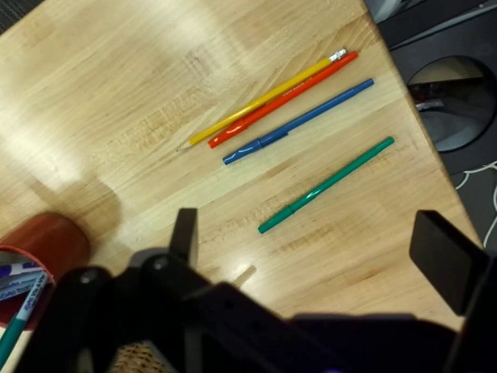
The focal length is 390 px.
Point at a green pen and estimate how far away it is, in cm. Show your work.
Position in the image: (326, 186)
Endpoints: (258, 231), (393, 139)
Apparent size = sqrt((393 - 258)**2 + (231 - 139)**2) = 163 px
Physical size ~ 15.4 cm
Distance = focal length * physical size / apparent size = 390 * 15.4 / 163 = 36.8 cm
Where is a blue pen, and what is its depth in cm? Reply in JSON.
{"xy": [298, 121], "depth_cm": 35.8}
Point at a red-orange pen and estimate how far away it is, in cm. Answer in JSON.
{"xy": [283, 100], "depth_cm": 35.2}
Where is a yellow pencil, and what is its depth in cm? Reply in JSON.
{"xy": [260, 101], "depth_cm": 35.4}
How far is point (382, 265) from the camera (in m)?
0.402
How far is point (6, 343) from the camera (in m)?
0.346
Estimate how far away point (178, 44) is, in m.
0.346
